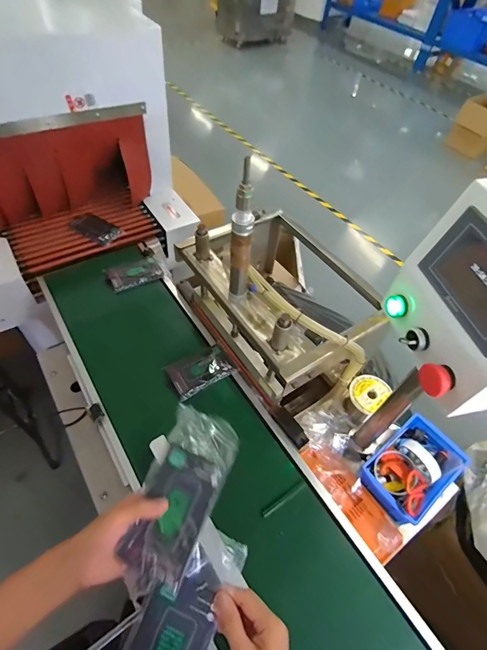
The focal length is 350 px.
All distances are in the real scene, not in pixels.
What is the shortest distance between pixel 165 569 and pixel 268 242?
72.1 cm

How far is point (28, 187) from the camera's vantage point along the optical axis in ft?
3.19

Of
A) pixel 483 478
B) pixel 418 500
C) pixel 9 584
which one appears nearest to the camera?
pixel 9 584

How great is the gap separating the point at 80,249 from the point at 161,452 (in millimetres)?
773

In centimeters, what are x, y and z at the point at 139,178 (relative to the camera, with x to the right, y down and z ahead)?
(-32.2, -45.3, 107.3)

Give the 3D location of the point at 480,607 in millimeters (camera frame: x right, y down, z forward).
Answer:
(676, 804, 989)

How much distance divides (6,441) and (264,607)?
1.30m

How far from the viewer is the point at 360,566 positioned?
0.66m

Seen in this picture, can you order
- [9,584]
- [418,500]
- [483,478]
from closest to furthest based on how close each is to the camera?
1. [9,584]
2. [418,500]
3. [483,478]

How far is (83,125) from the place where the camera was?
35.81 inches

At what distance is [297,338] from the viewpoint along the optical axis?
2.818 feet

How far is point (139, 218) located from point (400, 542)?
109.0 cm

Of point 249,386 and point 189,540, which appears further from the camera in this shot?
point 249,386

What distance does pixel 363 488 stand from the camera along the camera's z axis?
2.405 feet

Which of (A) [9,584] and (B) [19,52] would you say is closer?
(A) [9,584]

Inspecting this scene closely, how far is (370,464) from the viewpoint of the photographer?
2.372 feet

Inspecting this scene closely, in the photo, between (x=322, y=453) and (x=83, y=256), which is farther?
(x=83, y=256)

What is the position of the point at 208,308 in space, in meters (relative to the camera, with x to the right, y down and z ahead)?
(-0.084, -0.039, 0.822)

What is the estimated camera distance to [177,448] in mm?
438

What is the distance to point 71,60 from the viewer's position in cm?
90.1

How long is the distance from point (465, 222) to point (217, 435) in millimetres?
378

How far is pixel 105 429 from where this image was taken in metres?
0.69

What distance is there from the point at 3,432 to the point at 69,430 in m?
0.77
